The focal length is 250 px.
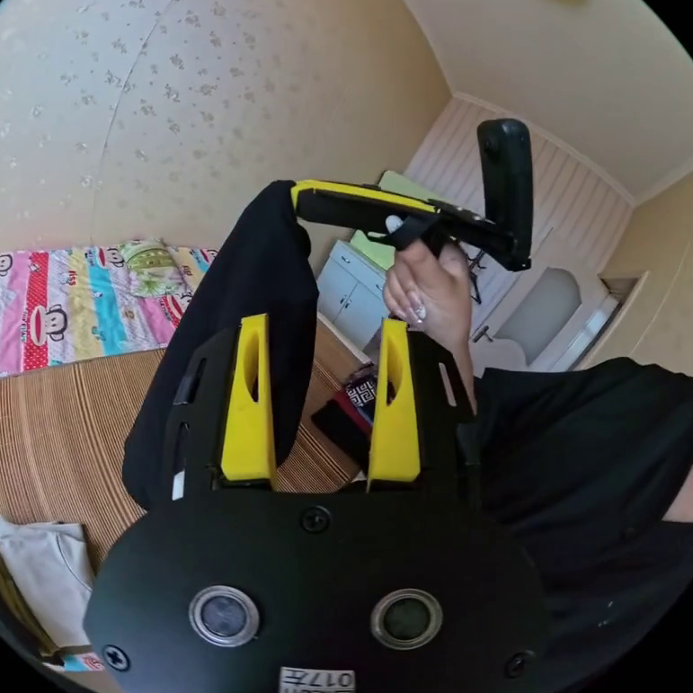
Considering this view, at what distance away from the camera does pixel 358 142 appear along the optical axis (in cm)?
172.2

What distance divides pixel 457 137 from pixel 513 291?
179.4 cm

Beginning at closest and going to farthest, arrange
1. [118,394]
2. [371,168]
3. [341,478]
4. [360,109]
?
[118,394], [341,478], [360,109], [371,168]

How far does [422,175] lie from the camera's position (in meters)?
2.35

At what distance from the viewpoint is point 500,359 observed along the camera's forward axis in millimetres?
2277

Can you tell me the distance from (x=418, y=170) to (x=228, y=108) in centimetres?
217.8

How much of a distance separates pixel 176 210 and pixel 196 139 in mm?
442

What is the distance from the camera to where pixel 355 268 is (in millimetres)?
2435

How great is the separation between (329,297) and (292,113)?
5.836 ft

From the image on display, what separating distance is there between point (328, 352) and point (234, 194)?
120.6 centimetres

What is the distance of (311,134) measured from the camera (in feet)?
4.57

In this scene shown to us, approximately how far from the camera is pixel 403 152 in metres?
2.19

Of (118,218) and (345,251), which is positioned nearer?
(118,218)

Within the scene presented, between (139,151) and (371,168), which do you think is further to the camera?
(371,168)

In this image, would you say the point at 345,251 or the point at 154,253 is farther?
the point at 345,251

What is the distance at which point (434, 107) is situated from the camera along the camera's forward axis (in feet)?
6.26

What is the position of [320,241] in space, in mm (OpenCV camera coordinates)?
(-257, -1056, 2393)

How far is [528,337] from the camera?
2.11 meters

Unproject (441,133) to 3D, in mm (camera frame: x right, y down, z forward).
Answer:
(1133, -2350, 2099)

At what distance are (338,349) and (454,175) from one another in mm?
2316

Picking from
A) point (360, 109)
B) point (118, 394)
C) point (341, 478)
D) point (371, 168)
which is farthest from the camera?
point (371, 168)

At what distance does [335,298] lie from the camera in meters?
2.61

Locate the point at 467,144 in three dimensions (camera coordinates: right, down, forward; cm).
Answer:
(138.1, -214.7, 202.0)
